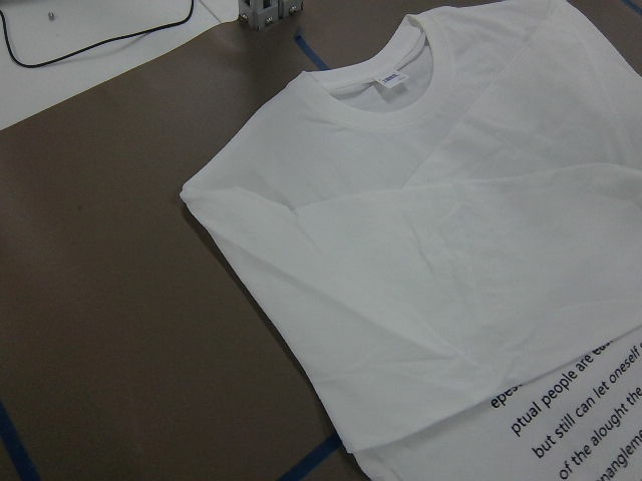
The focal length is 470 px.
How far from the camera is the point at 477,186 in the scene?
447 mm

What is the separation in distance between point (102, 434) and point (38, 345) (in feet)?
0.279

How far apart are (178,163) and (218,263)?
107 millimetres

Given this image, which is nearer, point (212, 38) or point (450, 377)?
point (450, 377)

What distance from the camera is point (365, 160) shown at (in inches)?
17.66

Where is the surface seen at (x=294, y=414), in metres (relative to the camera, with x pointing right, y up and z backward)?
(-0.020, -0.127, -0.346)

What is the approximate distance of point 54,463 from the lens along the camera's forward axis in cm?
31.9

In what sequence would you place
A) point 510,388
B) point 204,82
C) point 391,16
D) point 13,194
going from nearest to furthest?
point 510,388
point 13,194
point 204,82
point 391,16

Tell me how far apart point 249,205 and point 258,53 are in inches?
7.30

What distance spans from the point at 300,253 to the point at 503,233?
187 millimetres

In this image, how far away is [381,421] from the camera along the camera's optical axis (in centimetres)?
34.7

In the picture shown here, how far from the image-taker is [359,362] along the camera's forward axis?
1.197 ft

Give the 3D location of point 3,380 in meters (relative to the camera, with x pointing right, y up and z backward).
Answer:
(-0.232, -0.100, -0.338)

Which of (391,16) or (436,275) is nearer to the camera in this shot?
(436,275)

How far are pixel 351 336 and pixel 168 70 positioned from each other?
1.060 feet

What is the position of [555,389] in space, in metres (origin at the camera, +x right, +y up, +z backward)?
(0.186, -0.116, -0.370)

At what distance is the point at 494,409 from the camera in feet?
1.178

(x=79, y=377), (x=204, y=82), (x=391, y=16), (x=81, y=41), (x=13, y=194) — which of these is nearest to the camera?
(x=79, y=377)

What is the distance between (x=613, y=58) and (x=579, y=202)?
0.719 feet

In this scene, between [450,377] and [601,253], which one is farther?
[601,253]

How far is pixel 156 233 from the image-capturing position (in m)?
0.398

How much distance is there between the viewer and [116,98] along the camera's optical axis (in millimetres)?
452

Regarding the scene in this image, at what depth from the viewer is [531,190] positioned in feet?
1.479
